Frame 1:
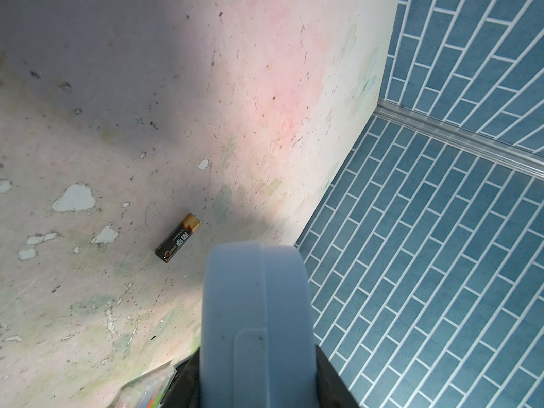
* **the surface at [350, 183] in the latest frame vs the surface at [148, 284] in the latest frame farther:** The surface at [350, 183] in the latest frame.
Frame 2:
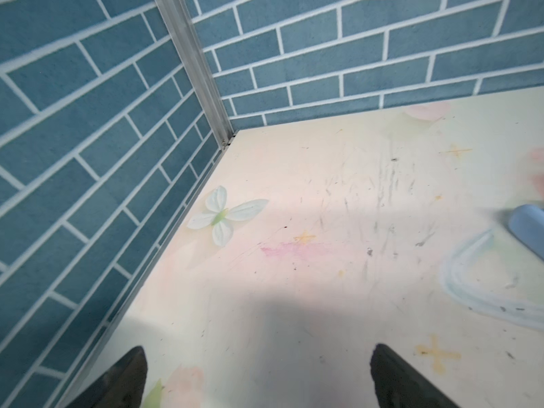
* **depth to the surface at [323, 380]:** 161 millimeters.
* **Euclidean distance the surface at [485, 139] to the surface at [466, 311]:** 212 millimeters.
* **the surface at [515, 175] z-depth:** 240 millimeters.
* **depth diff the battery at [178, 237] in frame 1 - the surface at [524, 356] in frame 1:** -337 millimeters.
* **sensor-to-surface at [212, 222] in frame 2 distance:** 308 millimeters.
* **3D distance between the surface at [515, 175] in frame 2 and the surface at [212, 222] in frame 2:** 332 millimeters.
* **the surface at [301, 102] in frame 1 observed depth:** 312 millimeters.
